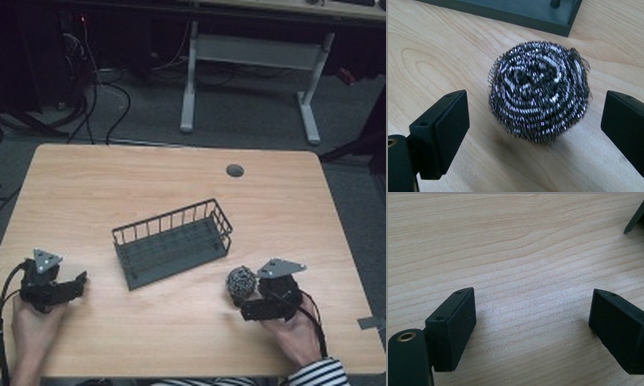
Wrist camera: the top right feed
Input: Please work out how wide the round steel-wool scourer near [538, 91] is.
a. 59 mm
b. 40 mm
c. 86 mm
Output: a
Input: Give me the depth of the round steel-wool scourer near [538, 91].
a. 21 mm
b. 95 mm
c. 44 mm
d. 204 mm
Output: b
